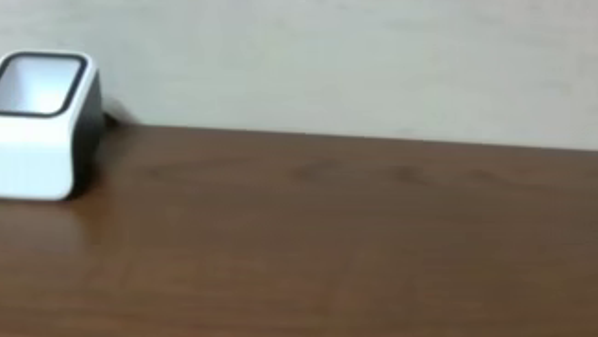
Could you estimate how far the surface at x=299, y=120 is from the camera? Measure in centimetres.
It's about 59.7 centimetres away.
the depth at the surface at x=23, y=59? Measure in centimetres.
It's roughly 49.5 centimetres from the lens.
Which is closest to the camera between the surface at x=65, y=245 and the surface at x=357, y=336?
Pretty sure it's the surface at x=357, y=336.
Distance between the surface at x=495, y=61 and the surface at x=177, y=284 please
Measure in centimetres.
roughly 36.3 centimetres
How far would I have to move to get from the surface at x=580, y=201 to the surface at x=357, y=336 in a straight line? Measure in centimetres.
Just about 27.6 centimetres.
